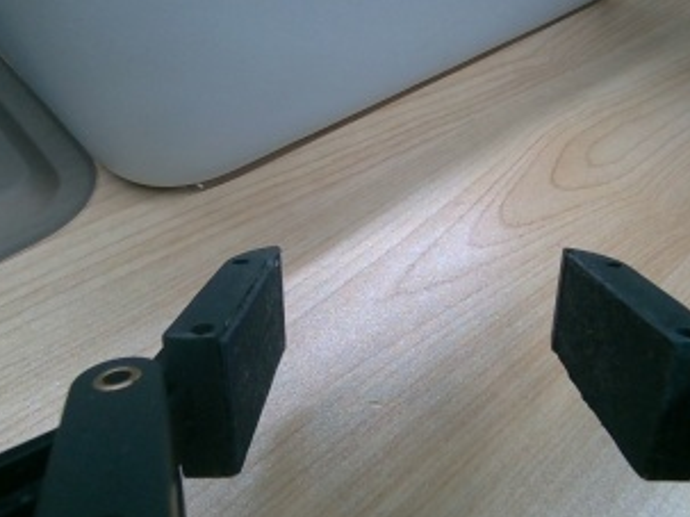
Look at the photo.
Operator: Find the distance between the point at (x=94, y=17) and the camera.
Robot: About 11.3cm from the camera.
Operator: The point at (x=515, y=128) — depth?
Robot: That's 19.1cm.
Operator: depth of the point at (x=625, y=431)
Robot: It's 7.3cm away.
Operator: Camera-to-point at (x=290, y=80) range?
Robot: Its depth is about 15.2cm.
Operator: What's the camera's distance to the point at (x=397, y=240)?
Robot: The depth is 15.2cm.
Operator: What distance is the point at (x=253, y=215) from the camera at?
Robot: 15.6cm from the camera.
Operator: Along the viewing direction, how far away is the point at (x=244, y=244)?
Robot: Its depth is about 14.8cm.
